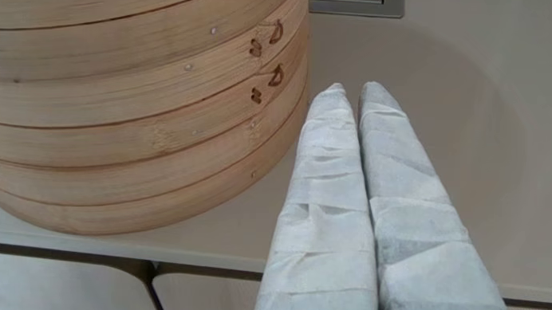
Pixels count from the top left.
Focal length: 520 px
Less than 24 centimeters between the lens and the point at x=551, y=247? No.
I wonder if the point at x=484, y=70 is further away from the camera than the point at x=212, y=296. Yes.
If I drew a straight line from the point at x=506, y=160 to the point at x=210, y=262, how long would it be, in cm? 23.3
How far into the scene is the point at x=210, y=262, counting from the camera, in cm? 34.0
How far from the camera would you say the point at x=506, y=160 is, in cm? 38.6
What's the depth of the point at x=285, y=123 in this frame, in cm? 35.5
